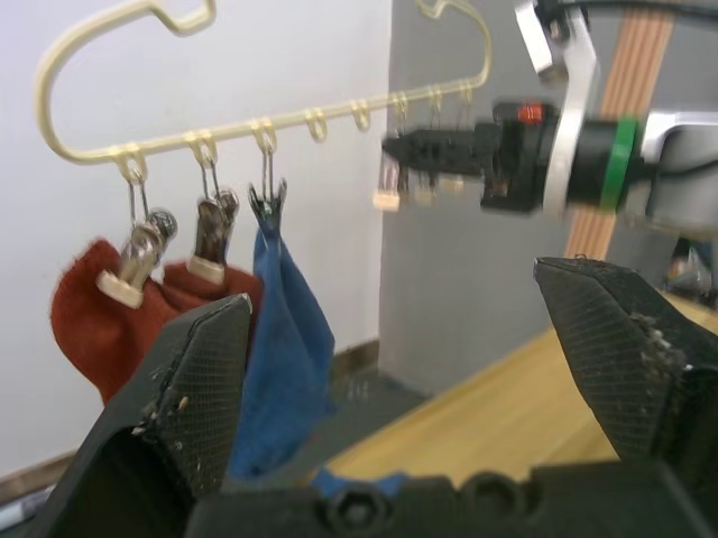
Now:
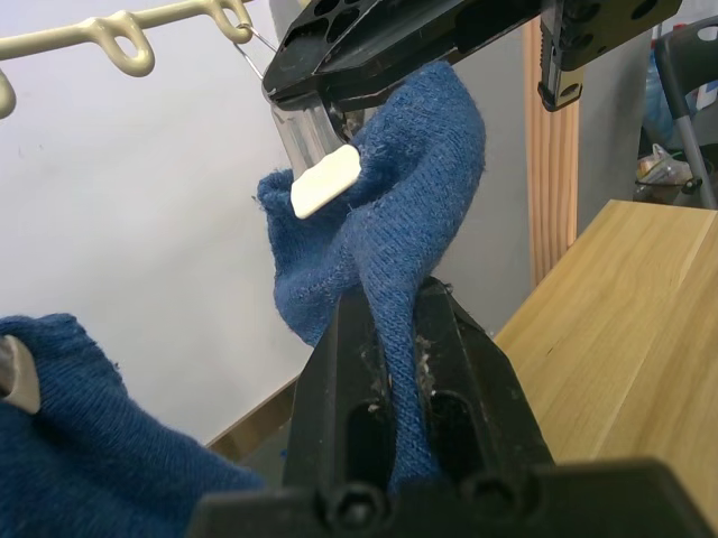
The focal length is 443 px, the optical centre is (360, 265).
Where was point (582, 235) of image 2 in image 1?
hidden
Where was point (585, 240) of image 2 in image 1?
hidden
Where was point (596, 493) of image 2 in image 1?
on the gripper
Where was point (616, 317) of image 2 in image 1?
hidden
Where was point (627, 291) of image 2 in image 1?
hidden
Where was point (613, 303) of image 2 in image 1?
hidden
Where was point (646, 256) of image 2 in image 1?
hidden
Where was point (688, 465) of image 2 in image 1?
hidden
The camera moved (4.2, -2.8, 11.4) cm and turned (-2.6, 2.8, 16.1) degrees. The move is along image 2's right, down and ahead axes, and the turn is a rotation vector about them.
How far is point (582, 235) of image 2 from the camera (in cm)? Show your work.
Match in image 1: hidden, so can't triangulate
Estimated depth ≈ 42.9 cm
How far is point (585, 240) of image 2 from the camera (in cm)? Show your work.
Match in image 1: hidden, so can't triangulate
Estimated depth ≈ 42.2 cm
